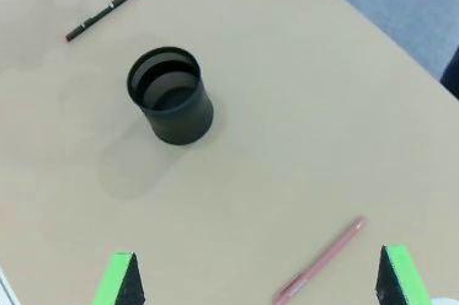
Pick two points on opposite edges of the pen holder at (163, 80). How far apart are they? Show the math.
Physical span ~ 12.0 cm
Edges: (146, 53), (201, 136)
Span in the image = sqrt((201 - 146)**2 + (136 - 53)**2) = 100 px
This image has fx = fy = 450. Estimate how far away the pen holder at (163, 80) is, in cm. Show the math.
Distance from the camera = focal length * physical span / span in the image = 450 * 12.0 / 100 = 54.0 cm
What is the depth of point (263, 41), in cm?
59.9
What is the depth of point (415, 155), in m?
0.52
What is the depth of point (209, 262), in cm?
49.3
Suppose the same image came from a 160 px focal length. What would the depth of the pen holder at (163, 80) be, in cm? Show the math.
Distance from the camera = focal length * physical span / span in the image = 160 * 12.0 / 100 = 19.2 cm
